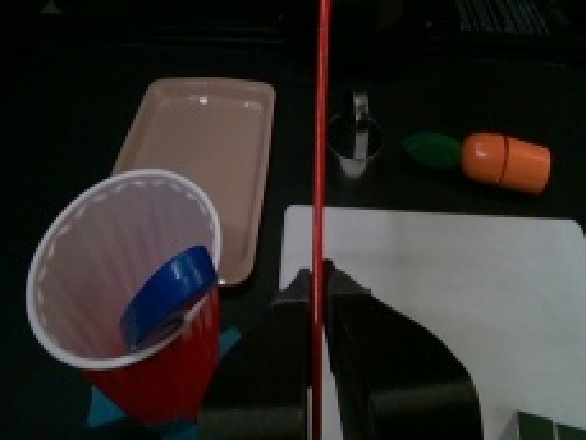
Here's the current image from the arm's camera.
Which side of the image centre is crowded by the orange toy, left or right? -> Right
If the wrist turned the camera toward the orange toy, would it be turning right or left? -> Right
